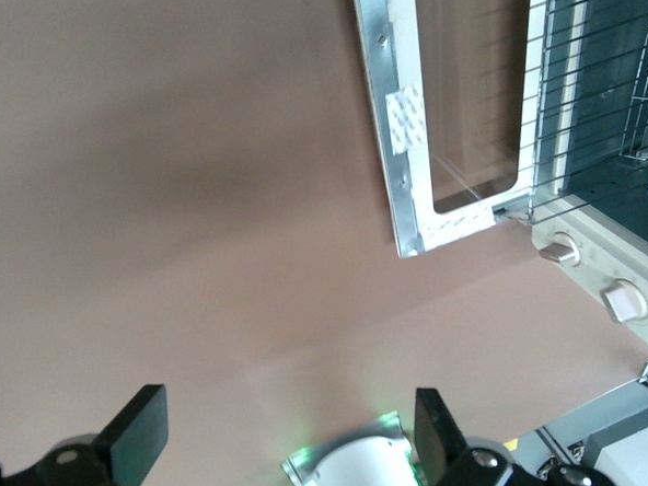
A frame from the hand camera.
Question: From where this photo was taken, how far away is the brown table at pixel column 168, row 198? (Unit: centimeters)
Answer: approx. 34.1 cm

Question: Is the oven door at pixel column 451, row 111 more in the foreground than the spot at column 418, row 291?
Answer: yes

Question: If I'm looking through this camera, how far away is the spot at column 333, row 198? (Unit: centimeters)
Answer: approx. 38.9 cm

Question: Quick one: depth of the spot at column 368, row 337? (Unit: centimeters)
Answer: approx. 51.8 cm

